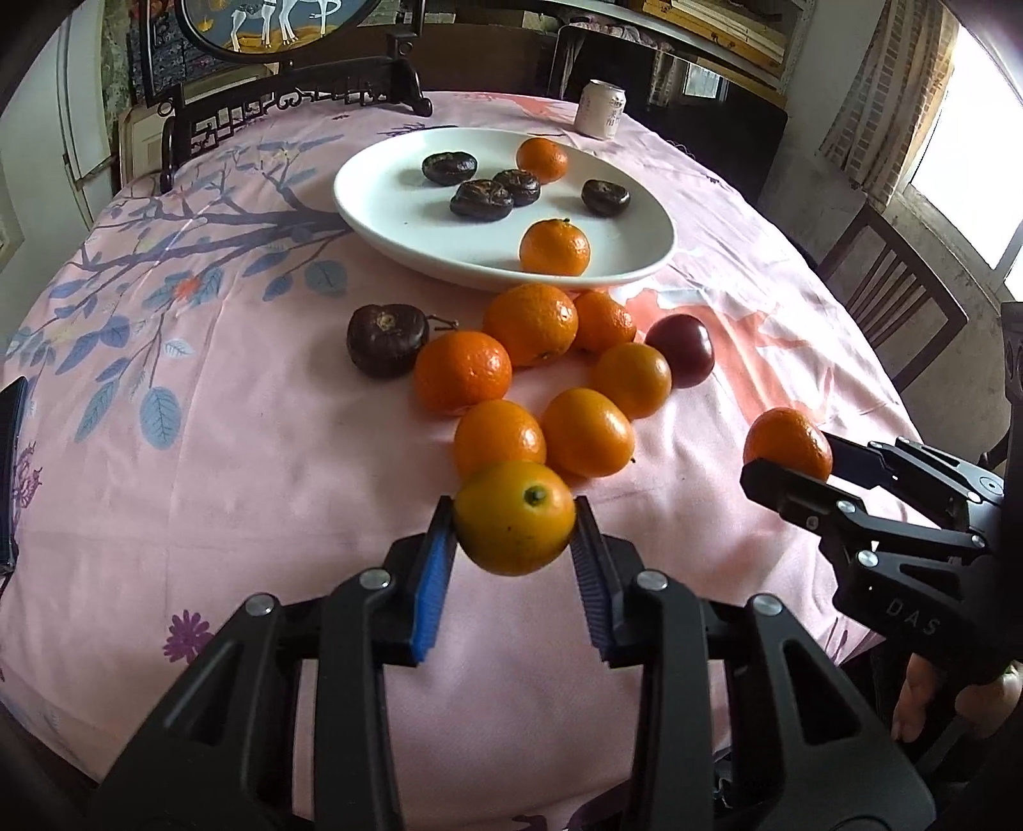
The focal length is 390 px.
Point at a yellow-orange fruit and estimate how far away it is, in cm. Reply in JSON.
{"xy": [514, 524], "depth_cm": 9.6}
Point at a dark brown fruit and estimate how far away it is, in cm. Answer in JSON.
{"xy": [387, 337], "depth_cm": 17.0}
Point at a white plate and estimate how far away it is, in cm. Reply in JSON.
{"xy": [396, 191], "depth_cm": 26.6}
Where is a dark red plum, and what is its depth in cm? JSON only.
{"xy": [682, 349], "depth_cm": 18.3}
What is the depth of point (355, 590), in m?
0.07
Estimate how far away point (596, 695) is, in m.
0.11
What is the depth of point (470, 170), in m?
0.28
